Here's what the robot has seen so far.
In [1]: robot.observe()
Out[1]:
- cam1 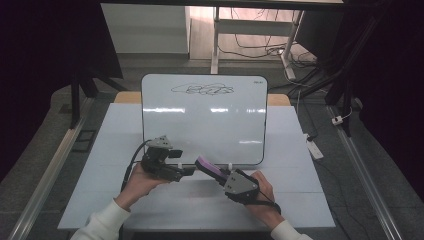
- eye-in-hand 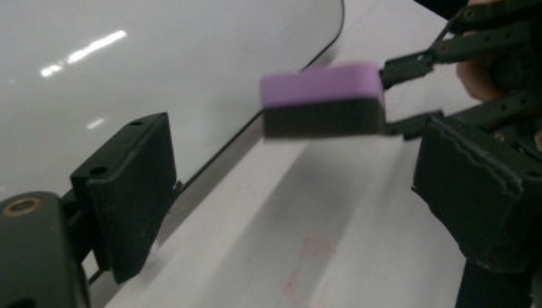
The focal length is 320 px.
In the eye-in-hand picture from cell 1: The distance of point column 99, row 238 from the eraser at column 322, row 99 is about 0.097m.
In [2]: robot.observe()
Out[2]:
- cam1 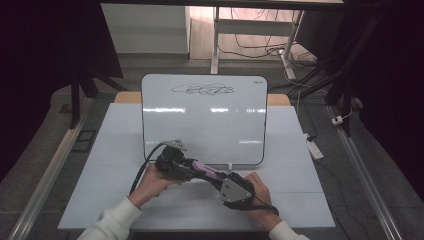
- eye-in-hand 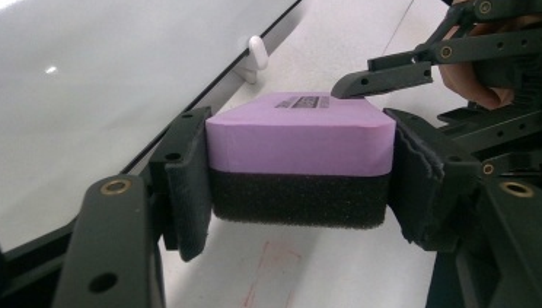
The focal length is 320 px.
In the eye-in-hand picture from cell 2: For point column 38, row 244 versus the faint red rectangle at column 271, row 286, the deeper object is the faint red rectangle at column 271, row 286.
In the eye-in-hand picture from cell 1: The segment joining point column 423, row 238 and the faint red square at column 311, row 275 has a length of 0.103m.
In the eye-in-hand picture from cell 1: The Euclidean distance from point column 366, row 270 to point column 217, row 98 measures 0.156m.
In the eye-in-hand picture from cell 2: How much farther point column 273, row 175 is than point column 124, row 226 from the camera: 0.025m.
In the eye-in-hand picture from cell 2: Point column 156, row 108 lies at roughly 0.158m from the camera.
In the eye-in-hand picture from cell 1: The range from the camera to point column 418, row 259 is 0.236m.
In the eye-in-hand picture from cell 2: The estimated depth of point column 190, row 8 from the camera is 0.165m.
